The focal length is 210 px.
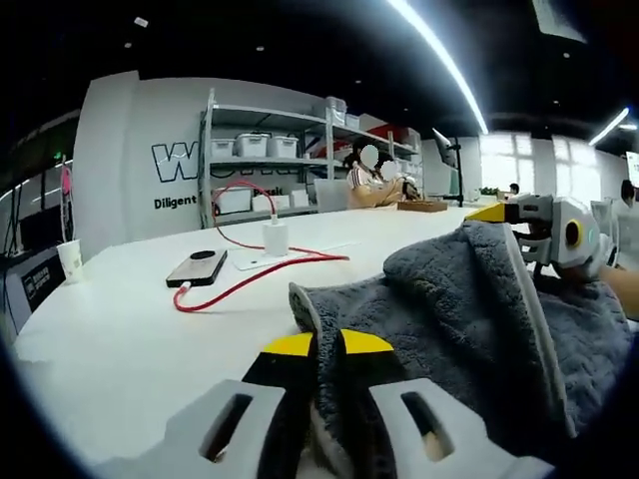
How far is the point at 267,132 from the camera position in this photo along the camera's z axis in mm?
2518

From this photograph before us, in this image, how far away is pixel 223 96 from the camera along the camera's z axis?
6.691 ft

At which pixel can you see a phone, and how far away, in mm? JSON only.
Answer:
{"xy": [196, 267], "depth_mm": 295}

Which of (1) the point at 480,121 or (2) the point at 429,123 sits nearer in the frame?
(1) the point at 480,121

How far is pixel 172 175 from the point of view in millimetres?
1865

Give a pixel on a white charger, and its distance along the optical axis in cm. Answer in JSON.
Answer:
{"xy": [275, 238], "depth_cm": 37.6}

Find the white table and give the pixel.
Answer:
[111, 328]

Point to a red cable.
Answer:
[250,280]

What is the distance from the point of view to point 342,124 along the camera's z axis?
267.3cm

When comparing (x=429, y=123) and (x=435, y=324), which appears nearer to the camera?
(x=435, y=324)

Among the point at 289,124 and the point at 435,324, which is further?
the point at 289,124

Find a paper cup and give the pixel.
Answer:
[69,259]

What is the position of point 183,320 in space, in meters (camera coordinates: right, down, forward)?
(-0.144, 0.084, 0.169)

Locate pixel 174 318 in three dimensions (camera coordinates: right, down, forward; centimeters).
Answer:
(-15.7, 8.4, 16.9)

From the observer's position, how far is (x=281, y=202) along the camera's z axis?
2.477 meters

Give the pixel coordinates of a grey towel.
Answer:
[449, 319]

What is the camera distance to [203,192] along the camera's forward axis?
6.851ft

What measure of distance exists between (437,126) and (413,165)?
1610 millimetres

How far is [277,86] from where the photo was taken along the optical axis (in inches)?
98.46

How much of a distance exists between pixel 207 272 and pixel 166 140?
247.2 cm

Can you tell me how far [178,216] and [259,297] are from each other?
94.77 inches

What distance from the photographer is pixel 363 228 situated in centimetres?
66.3

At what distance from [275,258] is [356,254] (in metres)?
0.148
